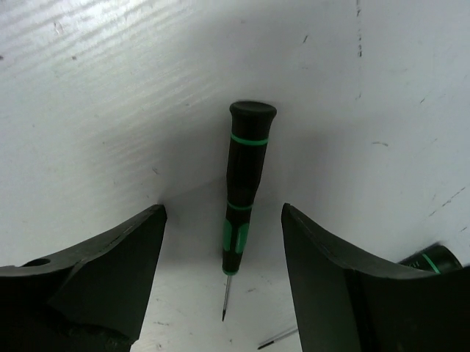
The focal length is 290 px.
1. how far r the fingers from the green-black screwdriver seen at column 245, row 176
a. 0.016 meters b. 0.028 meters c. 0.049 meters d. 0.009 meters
b
